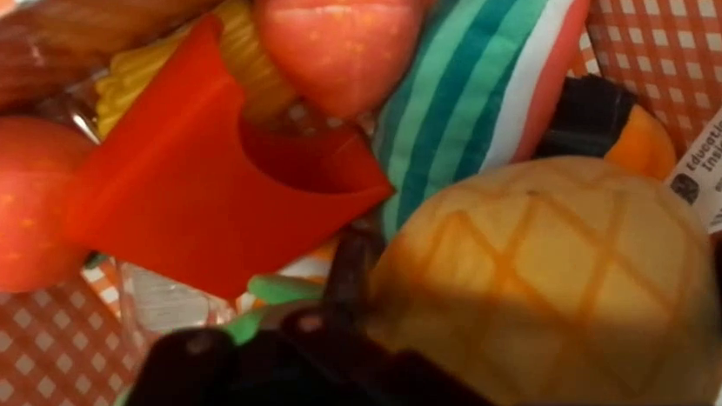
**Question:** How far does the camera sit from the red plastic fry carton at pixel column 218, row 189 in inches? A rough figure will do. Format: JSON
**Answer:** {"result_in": 7}

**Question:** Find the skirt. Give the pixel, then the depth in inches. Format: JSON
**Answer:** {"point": null, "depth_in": null}

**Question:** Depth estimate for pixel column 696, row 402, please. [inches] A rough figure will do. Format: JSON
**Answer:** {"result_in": 5}

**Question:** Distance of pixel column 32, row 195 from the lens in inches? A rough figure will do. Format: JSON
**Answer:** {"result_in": 8}

